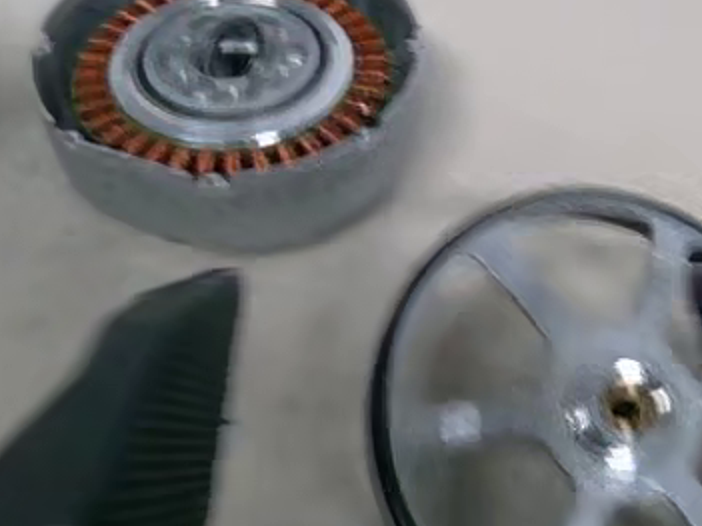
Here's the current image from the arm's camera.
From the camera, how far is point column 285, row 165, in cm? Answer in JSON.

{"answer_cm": 16.7}

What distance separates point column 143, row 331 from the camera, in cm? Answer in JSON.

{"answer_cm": 8.0}

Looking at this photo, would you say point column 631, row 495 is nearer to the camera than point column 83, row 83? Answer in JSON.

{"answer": true}

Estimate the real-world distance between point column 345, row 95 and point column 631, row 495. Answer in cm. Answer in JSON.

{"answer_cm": 10.4}

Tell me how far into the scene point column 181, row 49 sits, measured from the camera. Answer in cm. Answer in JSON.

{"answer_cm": 18.5}

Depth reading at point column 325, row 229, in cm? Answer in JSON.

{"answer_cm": 18.1}

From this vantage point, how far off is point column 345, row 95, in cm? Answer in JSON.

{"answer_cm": 18.1}

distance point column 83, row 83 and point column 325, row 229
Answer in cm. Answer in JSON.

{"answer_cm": 6.5}

